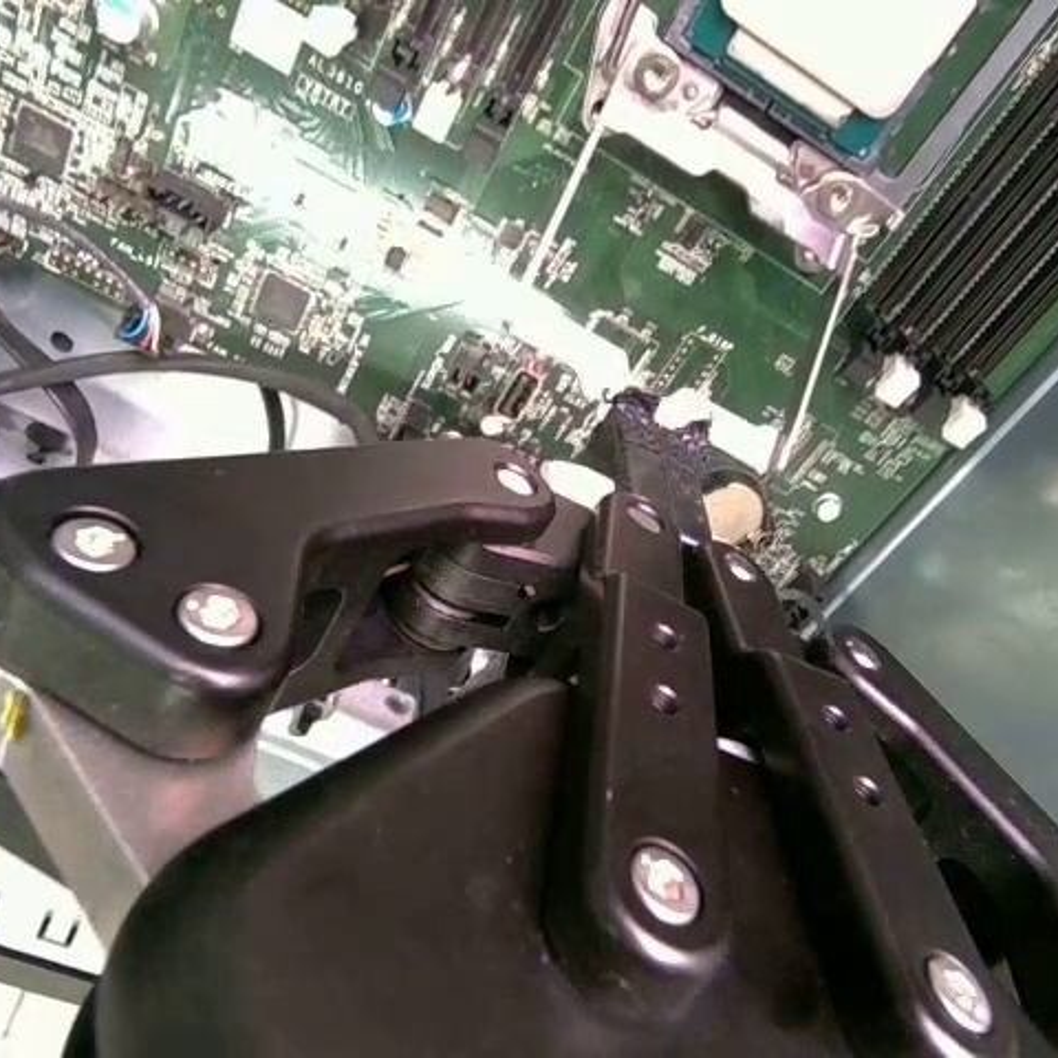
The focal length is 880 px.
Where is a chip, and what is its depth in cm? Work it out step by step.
Position in the image: (38, 142)
Edge pixels: (12, 134), (69, 151)
Size in pixels = sqrt((69 - 12)^2 + (151 - 134)^2) = 59 px
Physical size: about 1.2 cm
Distance = focal length * physical size / size in pixels = 880 * 1.2 / 59 = 17.9 cm
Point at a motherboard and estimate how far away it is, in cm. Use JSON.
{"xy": [814, 221], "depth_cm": 18.8}
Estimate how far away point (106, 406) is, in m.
0.238
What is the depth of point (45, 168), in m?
0.191
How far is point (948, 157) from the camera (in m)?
0.184
